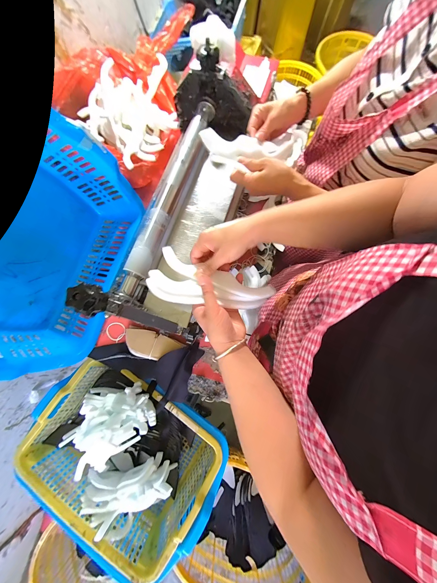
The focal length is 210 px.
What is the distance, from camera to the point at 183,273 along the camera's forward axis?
0.38 m

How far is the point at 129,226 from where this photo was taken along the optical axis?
644 millimetres

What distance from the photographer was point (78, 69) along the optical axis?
59.1 cm

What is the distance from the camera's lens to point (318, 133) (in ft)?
1.33

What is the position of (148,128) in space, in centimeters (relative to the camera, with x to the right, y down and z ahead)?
(-22.0, -50.9, 65.9)

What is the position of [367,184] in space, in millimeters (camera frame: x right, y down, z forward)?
(199, -143, 282)

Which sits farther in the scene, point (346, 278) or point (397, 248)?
point (346, 278)

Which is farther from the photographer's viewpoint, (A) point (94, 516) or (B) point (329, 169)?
(A) point (94, 516)

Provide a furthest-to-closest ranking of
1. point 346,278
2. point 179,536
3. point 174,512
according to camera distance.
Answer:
1. point 174,512
2. point 179,536
3. point 346,278

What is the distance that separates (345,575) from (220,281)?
33.1cm

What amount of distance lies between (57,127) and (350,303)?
2.069ft

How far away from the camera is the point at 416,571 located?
0.385 ft

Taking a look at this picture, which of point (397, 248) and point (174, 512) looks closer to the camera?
point (397, 248)

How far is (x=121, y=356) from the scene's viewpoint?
57.0cm

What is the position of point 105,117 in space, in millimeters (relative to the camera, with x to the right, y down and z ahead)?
(-329, -504, 612)

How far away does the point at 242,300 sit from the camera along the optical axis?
35.7cm

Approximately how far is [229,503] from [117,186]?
4.277 feet

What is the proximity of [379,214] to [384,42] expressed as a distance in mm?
292

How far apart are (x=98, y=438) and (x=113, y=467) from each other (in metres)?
0.23

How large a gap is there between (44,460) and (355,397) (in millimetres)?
862

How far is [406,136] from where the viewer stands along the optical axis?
0.981 ft

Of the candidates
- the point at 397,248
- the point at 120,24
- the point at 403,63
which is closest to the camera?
the point at 397,248

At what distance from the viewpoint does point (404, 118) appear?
30.1 centimetres
